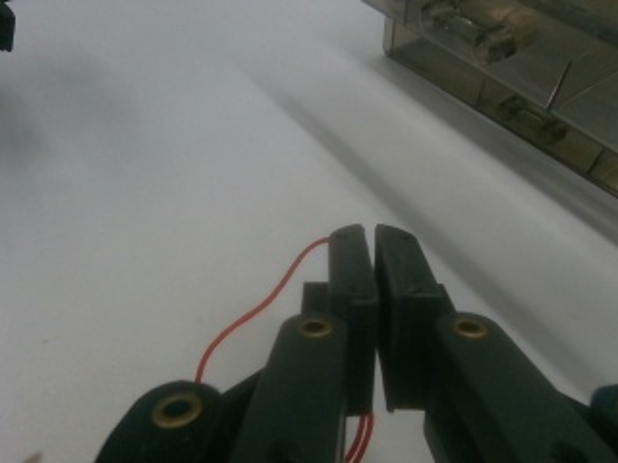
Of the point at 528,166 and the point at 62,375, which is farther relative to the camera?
the point at 528,166

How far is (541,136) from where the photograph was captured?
21.5cm

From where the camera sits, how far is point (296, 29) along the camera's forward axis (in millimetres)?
317

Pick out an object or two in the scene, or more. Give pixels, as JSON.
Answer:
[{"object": "thin red wire", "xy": [252, 313]}]

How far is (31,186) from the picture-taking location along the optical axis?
0.742 feet

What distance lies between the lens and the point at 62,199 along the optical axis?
21.9 cm

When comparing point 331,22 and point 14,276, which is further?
point 331,22

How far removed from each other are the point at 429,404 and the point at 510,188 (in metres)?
0.165

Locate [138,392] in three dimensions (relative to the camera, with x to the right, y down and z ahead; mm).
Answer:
(-62, 59, 157)

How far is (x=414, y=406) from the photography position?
0.253 feet

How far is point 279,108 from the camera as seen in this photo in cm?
25.7

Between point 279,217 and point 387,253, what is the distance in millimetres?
121

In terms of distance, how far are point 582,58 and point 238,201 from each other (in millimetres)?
153

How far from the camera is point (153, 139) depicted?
0.245 metres

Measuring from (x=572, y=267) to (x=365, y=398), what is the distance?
0.147 meters

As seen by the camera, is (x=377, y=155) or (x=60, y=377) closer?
(x=60, y=377)

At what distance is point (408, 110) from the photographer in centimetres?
25.0

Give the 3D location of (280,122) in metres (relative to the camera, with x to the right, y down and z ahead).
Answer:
(-0.016, -0.065, 0.249)
